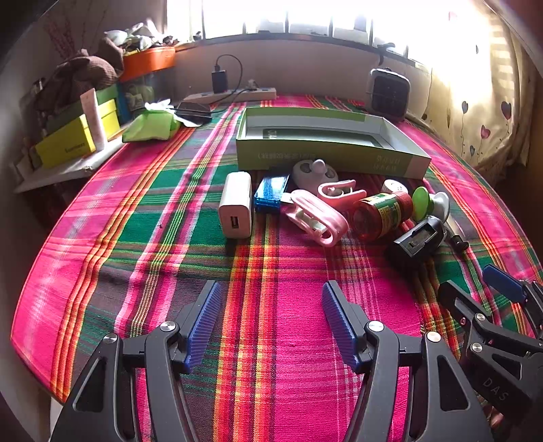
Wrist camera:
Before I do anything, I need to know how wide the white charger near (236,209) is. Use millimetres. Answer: Just about 21 mm.
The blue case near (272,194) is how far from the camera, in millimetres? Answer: It's roughly 164 mm from the lens.
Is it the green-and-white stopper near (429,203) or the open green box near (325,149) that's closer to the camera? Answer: The green-and-white stopper is nearer.
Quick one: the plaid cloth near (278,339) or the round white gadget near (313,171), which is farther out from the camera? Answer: The round white gadget is further.
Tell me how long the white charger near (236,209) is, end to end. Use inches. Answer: 2.0 in or so.
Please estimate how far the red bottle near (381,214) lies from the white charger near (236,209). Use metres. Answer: Roughly 0.099 m.
